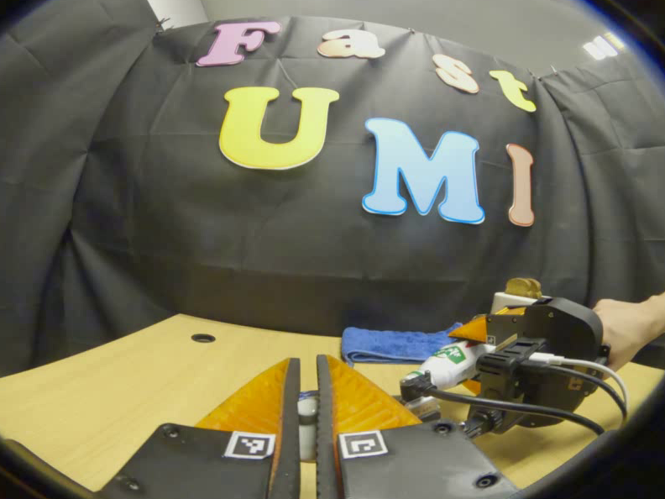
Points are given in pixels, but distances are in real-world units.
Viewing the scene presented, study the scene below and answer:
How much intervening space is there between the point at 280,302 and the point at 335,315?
5.95 inches

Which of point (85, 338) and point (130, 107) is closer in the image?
point (85, 338)

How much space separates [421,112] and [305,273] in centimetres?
68.7

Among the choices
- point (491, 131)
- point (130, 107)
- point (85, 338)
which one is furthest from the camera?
point (491, 131)

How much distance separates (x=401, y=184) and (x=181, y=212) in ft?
2.002

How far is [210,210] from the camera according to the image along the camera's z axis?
25.70 inches

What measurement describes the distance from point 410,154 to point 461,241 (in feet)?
1.045

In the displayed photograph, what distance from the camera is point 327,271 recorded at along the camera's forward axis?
683 mm

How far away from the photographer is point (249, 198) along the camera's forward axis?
26.33 inches

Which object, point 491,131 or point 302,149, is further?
point 491,131

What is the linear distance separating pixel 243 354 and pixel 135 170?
65.3 cm

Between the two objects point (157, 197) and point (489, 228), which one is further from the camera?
point (489, 228)

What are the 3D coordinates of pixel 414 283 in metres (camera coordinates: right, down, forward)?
(0.223, 0.104, 0.699)

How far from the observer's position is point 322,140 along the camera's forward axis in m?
0.697

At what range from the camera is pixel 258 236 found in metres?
0.669

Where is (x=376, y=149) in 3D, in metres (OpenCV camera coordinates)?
(0.133, -0.321, 0.714)

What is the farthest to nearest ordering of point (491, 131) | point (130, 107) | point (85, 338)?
point (491, 131) > point (130, 107) > point (85, 338)

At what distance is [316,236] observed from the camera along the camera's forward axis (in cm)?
68.4

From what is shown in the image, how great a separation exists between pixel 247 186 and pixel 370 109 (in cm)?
46.8

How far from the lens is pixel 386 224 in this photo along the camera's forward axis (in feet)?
2.289

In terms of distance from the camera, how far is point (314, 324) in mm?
692

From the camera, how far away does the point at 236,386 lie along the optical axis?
35.6 cm

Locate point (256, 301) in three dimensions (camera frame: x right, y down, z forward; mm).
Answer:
(-199, 157, 677)
